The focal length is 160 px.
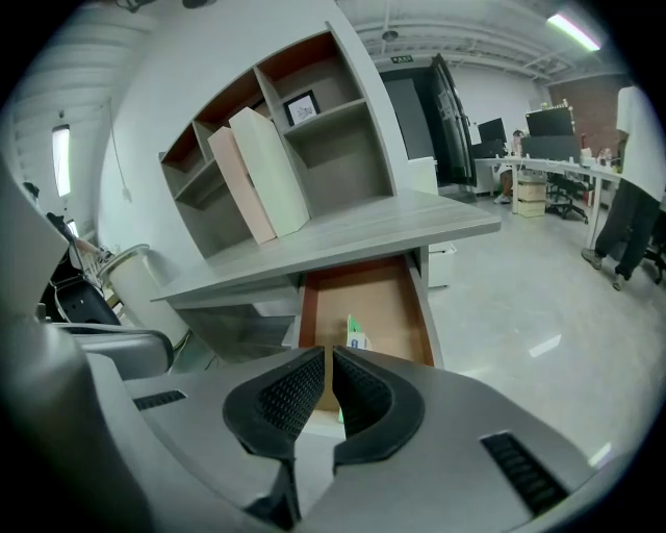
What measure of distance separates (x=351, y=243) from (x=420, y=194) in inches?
11.03

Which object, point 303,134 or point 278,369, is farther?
point 303,134

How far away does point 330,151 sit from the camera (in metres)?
0.47

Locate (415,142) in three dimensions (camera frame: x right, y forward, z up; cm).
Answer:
(160.0, 228.6, 239.4)

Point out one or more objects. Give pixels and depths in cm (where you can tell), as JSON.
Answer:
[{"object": "person", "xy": [638, 187]}, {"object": "drawer", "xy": [380, 296], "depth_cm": 27.6}, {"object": "box", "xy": [356, 334], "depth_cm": 18.4}]

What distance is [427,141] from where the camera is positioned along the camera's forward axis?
7.277 feet

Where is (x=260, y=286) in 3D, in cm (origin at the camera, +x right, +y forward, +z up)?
(-13.6, 28.9, -3.5)

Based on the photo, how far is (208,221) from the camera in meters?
0.68

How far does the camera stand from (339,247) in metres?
0.19

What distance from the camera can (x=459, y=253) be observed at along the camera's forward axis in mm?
1099

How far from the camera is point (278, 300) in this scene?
30.2 centimetres

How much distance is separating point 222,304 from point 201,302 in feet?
0.34

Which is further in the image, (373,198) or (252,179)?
(373,198)

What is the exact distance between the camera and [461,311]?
73.6 centimetres

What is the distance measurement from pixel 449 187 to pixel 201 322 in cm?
360.5

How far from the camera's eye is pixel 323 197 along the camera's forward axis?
55.4 centimetres

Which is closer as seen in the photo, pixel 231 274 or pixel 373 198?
pixel 231 274

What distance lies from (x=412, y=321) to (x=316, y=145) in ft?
1.95
